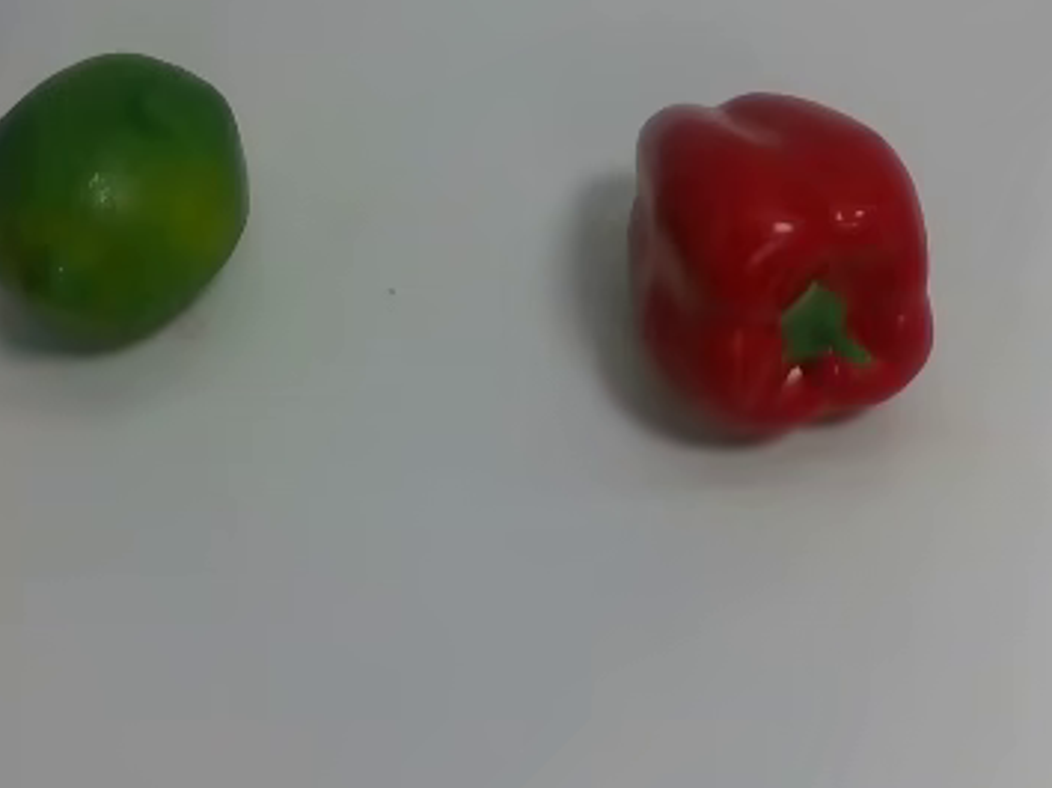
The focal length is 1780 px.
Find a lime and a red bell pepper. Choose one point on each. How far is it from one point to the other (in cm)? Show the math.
Lime: pixel (111, 173), depth ≈ 44.3 cm
Red bell pepper: pixel (780, 239), depth ≈ 42.8 cm
Offset in the image plane ≈ 16.4 cm
Depth offset = 44.3 − 42.8 = 1.5 cm
Total distance = √(offset in the image plane² + depth offset²) = √(16.4² + 1.5²) = 16.5 cm
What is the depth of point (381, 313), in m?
0.491
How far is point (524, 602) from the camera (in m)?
0.434
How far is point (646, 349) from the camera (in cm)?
46.0
